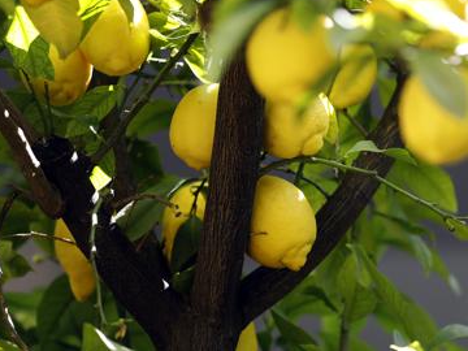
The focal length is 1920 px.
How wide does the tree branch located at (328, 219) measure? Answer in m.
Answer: 0.03m
